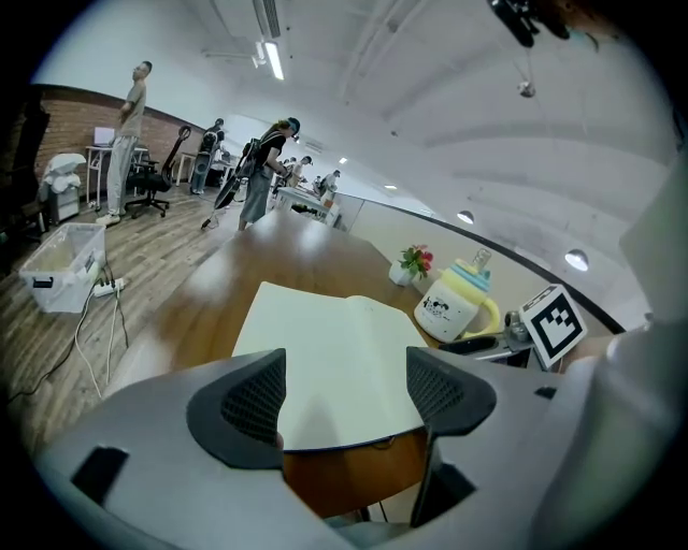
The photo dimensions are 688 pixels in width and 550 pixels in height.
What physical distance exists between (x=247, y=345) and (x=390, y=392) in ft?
0.521

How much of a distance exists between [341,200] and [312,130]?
288.7 centimetres

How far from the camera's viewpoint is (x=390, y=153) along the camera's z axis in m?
3.641

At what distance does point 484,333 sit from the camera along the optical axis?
0.902ft

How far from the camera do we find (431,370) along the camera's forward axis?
6.5 cm

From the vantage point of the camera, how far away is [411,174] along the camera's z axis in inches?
157.71

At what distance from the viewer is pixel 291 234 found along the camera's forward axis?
49.4 cm

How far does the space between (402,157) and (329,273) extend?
4.787m

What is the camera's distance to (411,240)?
697 mm

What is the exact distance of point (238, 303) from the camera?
179 millimetres

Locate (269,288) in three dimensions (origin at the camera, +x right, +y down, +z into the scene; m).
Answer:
(-0.118, 0.025, 0.228)

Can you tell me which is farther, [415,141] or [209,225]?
[415,141]

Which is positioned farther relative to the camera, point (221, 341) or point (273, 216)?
point (273, 216)

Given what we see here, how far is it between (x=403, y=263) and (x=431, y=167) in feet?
16.196

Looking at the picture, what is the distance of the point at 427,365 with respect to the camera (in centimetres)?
6.9

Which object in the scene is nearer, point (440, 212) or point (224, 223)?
point (224, 223)

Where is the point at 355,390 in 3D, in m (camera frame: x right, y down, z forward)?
(0.007, 0.119, 0.139)
